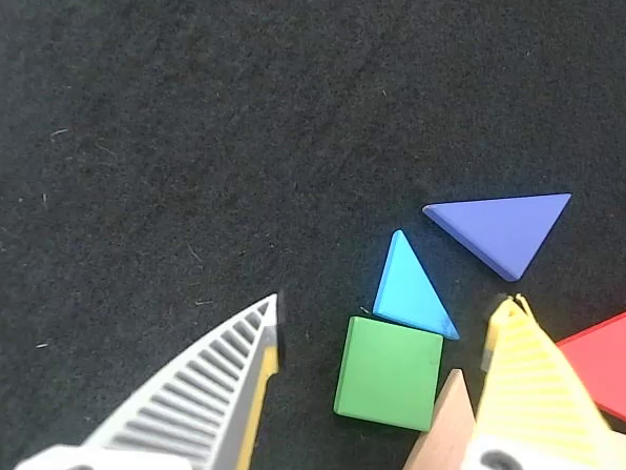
The camera sees point <487, 280> at a depth of 19.8 cm.
The camera sees point <363, 257> at a depth of 19.0 cm.
The camera sees point <136, 60> at a depth of 18.8 cm.
The camera sees point <38, 317> at a depth of 16.4 cm.
